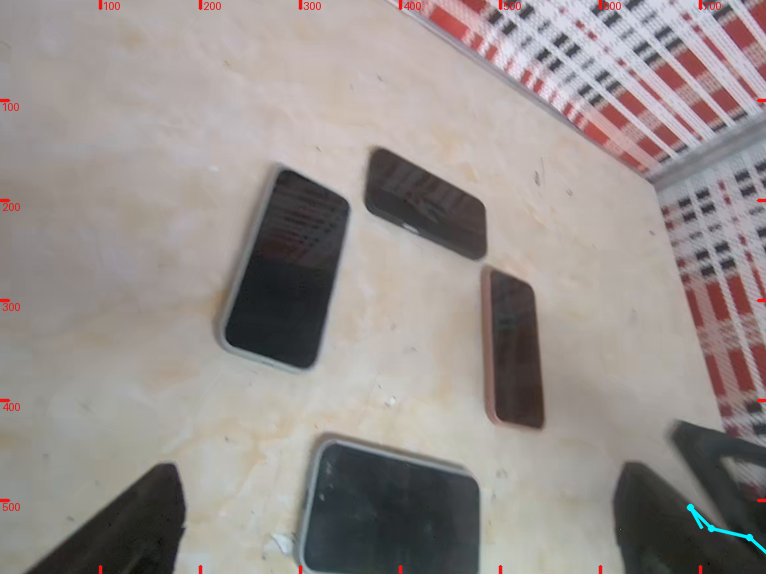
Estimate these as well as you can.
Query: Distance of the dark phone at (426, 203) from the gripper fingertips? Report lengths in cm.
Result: About 36.6 centimeters straight-line.
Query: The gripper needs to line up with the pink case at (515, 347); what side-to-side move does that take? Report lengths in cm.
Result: Looks like 12.1 centimeters right.
